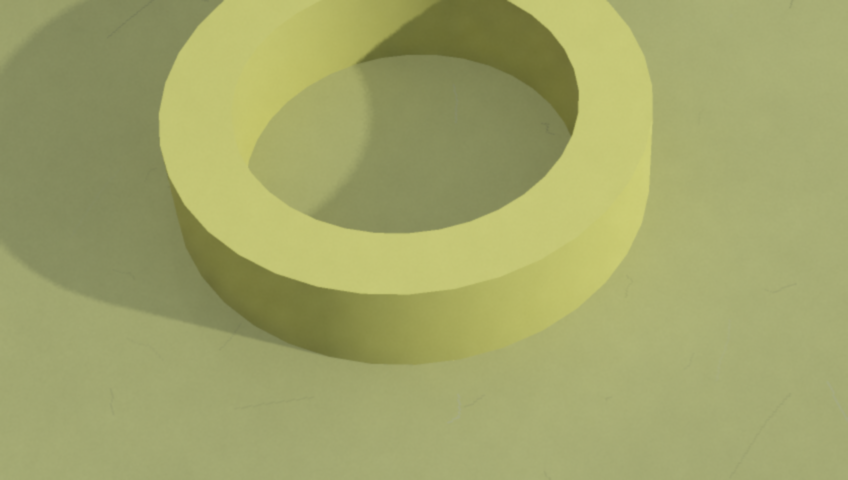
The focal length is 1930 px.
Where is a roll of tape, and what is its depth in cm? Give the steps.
Pixel: (417, 274)
Endpoints: (169, 182), (648, 182)
Apparent span = 648 - 169 = 479 px
Actual span ≈ 10.3 cm
Depth = focal length × actual span / apparent span = 1930 × 10.3 / 479 = 41.5 cm
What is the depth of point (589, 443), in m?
0.391
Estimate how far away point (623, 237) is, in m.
0.415
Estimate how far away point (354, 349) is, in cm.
40.4
